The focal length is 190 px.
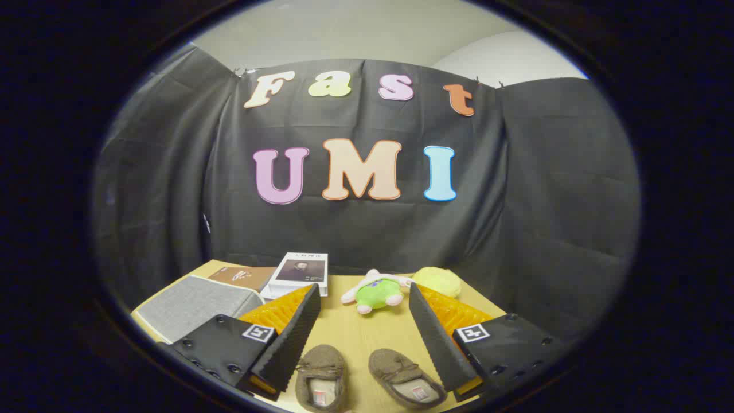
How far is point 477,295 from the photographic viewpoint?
1.773 feet

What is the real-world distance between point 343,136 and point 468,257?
0.973 m

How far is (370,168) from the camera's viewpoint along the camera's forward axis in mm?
859

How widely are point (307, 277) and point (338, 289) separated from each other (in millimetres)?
178

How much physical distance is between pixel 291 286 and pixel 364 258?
0.509m

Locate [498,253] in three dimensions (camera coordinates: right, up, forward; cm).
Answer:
(74.9, -27.2, 91.0)

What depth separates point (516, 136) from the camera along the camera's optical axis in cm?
75.0

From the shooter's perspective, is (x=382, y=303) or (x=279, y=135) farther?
(x=279, y=135)

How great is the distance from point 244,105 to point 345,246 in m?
1.145

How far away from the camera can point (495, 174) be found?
0.859 metres

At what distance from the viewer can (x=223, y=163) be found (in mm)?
787

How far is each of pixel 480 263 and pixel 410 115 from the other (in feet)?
3.303

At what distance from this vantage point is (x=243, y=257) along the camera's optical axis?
0.870 metres

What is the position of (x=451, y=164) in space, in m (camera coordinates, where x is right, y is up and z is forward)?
(0.408, 0.286, 0.870)

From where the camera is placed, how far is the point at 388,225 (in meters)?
0.897

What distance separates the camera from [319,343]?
1.083ft

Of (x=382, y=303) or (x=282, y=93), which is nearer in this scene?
(x=382, y=303)

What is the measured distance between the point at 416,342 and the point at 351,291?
0.269 m

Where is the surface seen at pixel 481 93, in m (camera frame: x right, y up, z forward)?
(0.706, 0.889, 0.800)

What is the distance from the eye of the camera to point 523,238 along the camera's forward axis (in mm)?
757

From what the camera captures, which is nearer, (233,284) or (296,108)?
(233,284)
